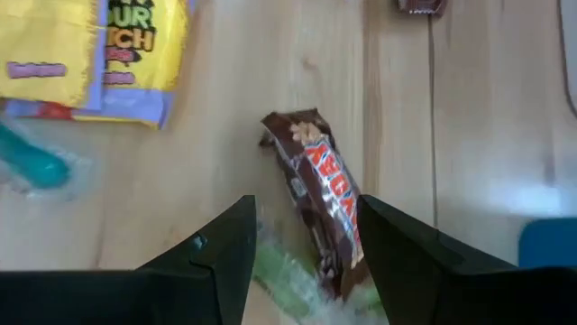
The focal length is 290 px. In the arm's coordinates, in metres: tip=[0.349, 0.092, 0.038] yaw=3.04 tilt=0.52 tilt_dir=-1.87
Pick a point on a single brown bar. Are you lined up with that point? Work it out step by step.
Single brown bar: pixel (326, 206)
Going straight down, the gripper lands at: (301, 209)
Offset right in the picture ≈ 0.011 m
Offset up in the picture ≈ 0.001 m
Picture right, in the arm's axes = (cos(yaw), sin(yaw)) = (cos(3.04), sin(3.04)) = (-0.995, 0.101)
Picture up, in the arm's axes = (-sin(yaw), cos(yaw)) = (-0.101, -0.995)
Move = offset right × picture right + offset up × picture up = 0.011 × (-0.995, 0.101) + 0.001 × (-0.101, -0.995) = (-0.011, 0.000) m
New position = tip + move = (0.349, 0.092) + (-0.011, 0.000) = (0.338, 0.092) m
Distance to move = √((-0.011)² + 0.000²) = 0.011 m
Lined up (within 0.02 m)? 0.011 < 0.02, so yes
